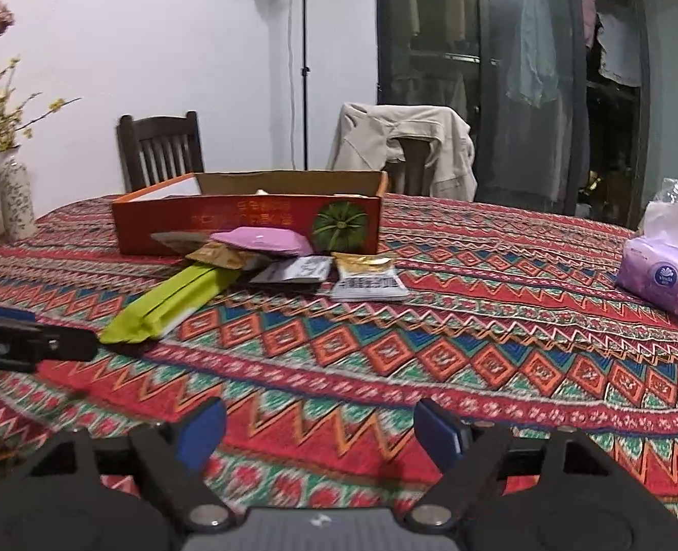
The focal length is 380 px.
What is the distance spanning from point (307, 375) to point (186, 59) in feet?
4.633

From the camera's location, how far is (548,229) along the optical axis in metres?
0.568

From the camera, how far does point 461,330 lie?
0.267m

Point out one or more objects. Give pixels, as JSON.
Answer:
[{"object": "purple tissue pack", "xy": [668, 278]}]

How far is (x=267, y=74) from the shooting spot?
1856 millimetres

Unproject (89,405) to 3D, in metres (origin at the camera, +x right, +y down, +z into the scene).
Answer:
(-0.146, 0.073, 0.178)

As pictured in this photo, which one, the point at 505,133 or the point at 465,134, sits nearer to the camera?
the point at 465,134

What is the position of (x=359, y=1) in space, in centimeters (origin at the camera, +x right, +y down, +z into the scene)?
(12.8, -148.7, 164.7)

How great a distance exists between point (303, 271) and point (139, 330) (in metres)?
0.148

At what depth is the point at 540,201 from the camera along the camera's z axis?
241.8 centimetres

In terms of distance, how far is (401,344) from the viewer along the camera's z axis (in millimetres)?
248

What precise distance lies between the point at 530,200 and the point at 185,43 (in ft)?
7.562

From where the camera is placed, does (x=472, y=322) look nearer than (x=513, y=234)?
Yes

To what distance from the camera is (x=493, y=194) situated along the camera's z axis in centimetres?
234.6

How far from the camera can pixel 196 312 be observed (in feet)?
0.937

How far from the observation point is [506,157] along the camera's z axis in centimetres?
227.2

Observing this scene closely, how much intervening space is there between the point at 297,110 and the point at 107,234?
1.585m
